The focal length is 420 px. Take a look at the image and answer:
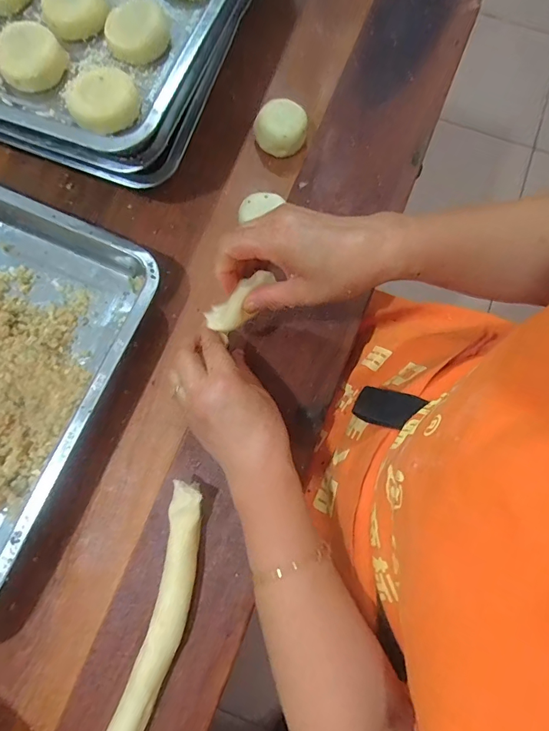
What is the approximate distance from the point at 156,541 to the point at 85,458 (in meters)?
0.103

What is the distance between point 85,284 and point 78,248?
3.6cm

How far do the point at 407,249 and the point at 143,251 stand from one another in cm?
23.8

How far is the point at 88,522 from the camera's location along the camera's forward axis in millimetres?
398

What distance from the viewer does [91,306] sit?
0.423 meters

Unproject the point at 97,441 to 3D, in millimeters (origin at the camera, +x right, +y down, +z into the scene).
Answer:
(-169, 73, 404)

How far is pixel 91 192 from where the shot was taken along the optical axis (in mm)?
445

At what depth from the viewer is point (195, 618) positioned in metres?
0.380

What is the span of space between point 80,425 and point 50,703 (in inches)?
9.71

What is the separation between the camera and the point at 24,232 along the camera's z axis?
1.414ft

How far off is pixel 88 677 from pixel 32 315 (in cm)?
34.1

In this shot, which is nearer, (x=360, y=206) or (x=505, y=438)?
(x=505, y=438)

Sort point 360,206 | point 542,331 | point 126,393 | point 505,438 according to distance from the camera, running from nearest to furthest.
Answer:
point 505,438 < point 542,331 < point 126,393 < point 360,206

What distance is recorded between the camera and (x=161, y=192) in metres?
0.444

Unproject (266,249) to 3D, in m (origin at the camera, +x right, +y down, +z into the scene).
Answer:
(-0.006, -0.083, 0.302)

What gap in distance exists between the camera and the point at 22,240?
43.2cm

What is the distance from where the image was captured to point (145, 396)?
0.417 meters

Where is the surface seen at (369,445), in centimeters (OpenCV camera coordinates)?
(8.3, 7.0, 36.9)

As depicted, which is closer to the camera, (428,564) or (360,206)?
(428,564)

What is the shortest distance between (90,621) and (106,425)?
17.5 centimetres

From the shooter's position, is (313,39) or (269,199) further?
(313,39)

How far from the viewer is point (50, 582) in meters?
0.384

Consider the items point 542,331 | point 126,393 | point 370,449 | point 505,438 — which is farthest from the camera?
point 126,393
